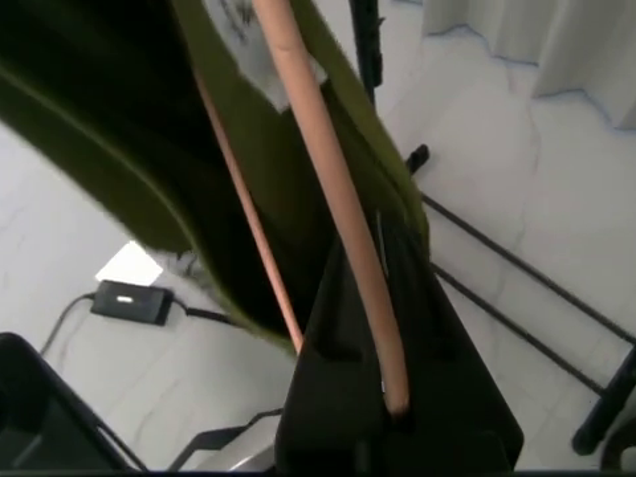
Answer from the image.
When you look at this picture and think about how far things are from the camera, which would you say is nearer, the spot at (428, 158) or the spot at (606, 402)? The spot at (606, 402).
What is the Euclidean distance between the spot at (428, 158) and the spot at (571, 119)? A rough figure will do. 43 centimeters.
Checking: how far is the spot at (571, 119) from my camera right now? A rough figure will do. 120 centimeters.
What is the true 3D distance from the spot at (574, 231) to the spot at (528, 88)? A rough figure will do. 48 centimeters.
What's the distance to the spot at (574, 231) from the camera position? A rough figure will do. 109 centimeters.
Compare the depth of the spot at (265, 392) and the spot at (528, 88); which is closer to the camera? The spot at (265, 392).
